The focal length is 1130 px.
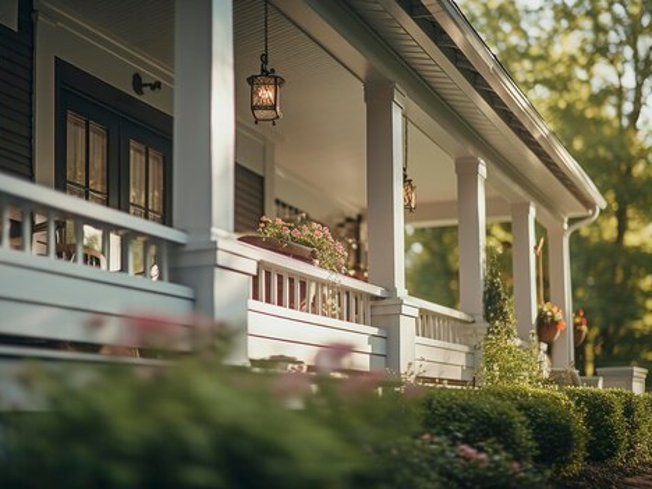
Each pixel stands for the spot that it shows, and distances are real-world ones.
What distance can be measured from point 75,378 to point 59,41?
6.14 meters

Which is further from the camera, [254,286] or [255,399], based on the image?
[254,286]

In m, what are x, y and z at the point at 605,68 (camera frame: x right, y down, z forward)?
(7.05, -4.43, 28.75)

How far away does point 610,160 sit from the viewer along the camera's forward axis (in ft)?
88.9

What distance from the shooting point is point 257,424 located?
3.91 metres

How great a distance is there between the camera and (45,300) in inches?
216

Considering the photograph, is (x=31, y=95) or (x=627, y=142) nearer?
(x=31, y=95)

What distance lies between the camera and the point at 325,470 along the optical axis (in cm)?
390

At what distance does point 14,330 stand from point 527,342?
10.8 meters

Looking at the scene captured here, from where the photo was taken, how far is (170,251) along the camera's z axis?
6689 millimetres

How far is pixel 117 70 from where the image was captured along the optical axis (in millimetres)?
10788

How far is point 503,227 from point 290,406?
24.6m

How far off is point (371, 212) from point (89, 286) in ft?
15.3

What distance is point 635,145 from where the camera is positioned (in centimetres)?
2775

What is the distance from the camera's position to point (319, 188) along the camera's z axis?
1805cm

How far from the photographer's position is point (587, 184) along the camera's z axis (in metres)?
16.5

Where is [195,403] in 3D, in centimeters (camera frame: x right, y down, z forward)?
(-45, 55, 391)

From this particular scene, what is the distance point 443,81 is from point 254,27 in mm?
2017

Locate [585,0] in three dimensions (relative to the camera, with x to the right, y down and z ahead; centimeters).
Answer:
(656, -616, 2874)

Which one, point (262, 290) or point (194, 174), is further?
point (262, 290)

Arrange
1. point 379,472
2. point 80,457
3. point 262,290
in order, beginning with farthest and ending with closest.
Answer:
1. point 262,290
2. point 379,472
3. point 80,457

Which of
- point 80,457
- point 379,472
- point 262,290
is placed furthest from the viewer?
point 262,290

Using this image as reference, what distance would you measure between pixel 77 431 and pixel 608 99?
25963mm
